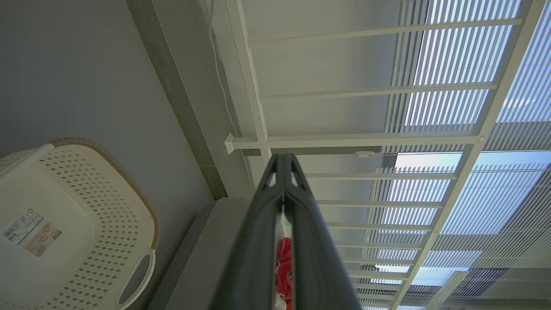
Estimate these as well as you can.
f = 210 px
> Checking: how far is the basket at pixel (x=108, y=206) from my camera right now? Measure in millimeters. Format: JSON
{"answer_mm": 430}
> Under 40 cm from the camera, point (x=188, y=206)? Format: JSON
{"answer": false}
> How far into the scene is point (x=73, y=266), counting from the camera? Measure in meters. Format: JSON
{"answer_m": 0.390}
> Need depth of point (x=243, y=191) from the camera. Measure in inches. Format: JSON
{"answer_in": 44.3}
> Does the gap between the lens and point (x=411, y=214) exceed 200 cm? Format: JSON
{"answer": false}
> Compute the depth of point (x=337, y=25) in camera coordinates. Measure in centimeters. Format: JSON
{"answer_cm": 82.9}
